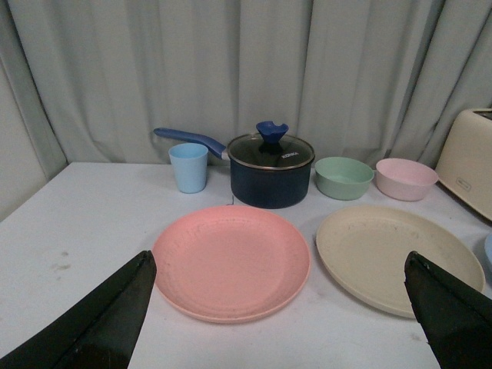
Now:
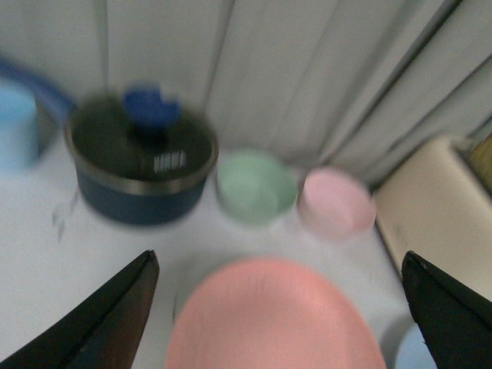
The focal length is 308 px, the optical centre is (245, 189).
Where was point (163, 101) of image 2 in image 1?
[276, 125]
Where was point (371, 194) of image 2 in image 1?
[433, 173]
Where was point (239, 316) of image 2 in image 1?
[358, 239]
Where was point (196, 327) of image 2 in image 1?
[332, 242]
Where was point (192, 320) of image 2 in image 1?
[328, 238]
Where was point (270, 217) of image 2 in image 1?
[359, 186]
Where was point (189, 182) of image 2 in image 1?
[303, 164]
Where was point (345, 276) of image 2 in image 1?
[429, 218]
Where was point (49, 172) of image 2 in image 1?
[213, 190]
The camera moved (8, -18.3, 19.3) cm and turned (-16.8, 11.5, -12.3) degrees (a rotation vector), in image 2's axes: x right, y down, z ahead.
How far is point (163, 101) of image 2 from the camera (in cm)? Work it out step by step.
Match in image 1: (276, 125)
Lens distortion: small
Corrected for the turn = (276, 125) rotated by (16.8, -11.5, 12.3) degrees = (239, 25)
Parallax in x = 239 - 163 = 76 px
Pixels from centre = 239 - 245 = -6 px
Depth = (focal length * move right - pixels from centre * move ahead) / parallax = (308 * 8 - (-6) * 19.3) / 76 = (2464 - (-115.8)) / 76 = 2579.8 / 76 = 33.9 cm
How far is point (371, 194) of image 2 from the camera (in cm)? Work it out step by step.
Match in image 1: (433, 173)
Lens distortion: small
Corrected for the turn = (433, 173) rotated by (16.8, -11.5, 12.3) degrees = (371, 118)
Parallax in y = 118 - 194 = -76 px
Pixels from centre = 118 - 189 = -71 px
Depth = (focal length * move down - pixels from centre * move ahead) / parallax = (308 * (-18.3) - (-71) * 19.3) / (-76) = (-5636.4 - (-1370.3)) / (-76) = -4266.1 / (-76) = 56.1 cm
